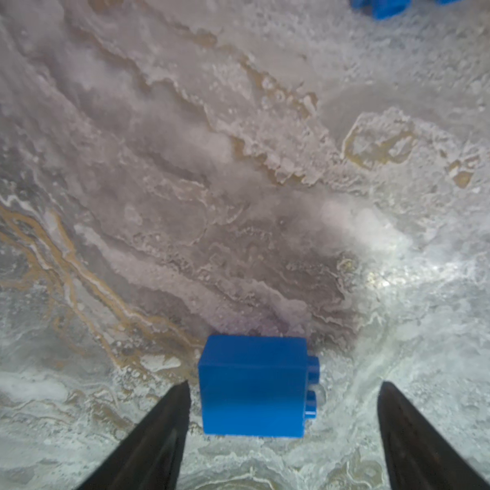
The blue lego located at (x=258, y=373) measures 3.8 centimeters across.
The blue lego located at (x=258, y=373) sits 9.5 centimeters from the camera.
